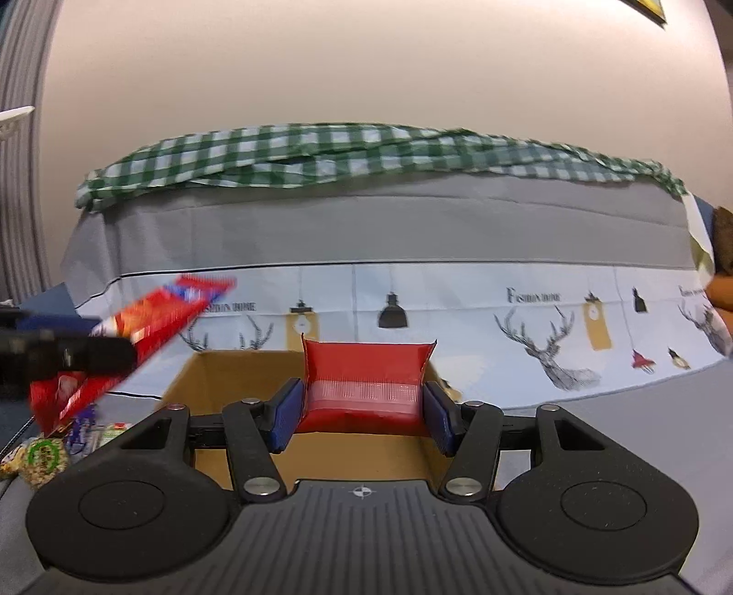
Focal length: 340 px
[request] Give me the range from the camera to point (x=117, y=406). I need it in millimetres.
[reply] 438 mm.
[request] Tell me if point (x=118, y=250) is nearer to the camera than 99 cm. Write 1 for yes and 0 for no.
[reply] 1
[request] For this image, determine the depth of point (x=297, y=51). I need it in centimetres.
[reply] 65.6 cm.
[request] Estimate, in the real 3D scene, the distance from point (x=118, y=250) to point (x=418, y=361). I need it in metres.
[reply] 0.701 m.
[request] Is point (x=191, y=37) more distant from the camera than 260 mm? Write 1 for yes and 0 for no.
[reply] 1
